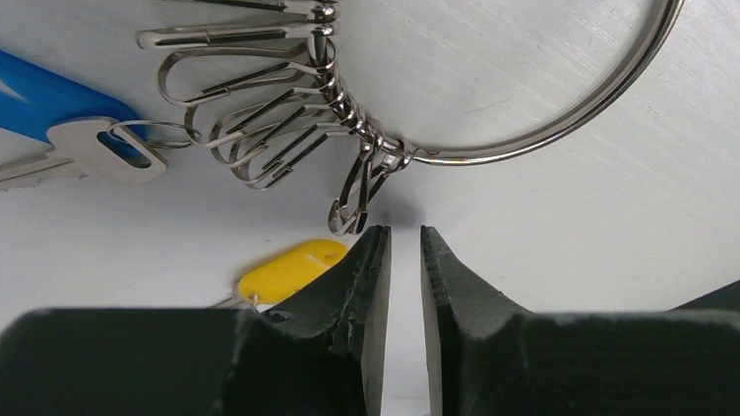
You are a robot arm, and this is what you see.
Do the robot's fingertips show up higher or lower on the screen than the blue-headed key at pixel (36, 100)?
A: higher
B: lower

B

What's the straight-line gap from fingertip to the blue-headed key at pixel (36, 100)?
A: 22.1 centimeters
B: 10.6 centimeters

B

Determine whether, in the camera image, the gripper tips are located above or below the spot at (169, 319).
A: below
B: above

B

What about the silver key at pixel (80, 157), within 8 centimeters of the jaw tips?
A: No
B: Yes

A

